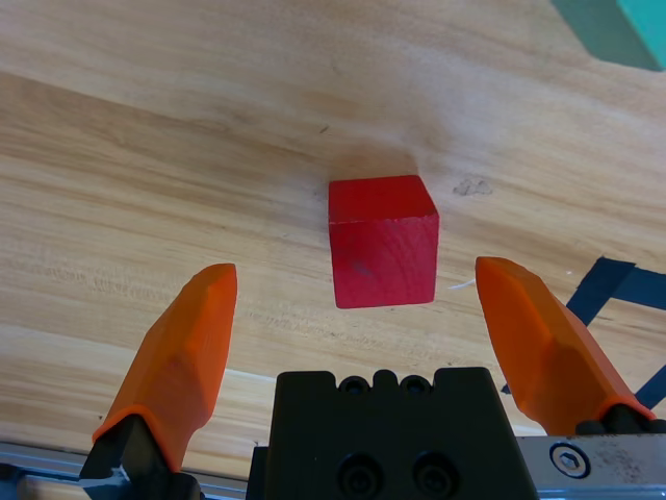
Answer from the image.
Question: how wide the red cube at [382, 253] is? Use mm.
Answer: 40 mm

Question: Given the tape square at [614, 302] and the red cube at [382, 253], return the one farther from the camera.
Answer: the tape square

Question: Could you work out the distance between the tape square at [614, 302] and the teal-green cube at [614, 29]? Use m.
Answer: 0.146 m

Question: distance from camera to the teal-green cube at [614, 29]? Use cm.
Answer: 12.5 cm

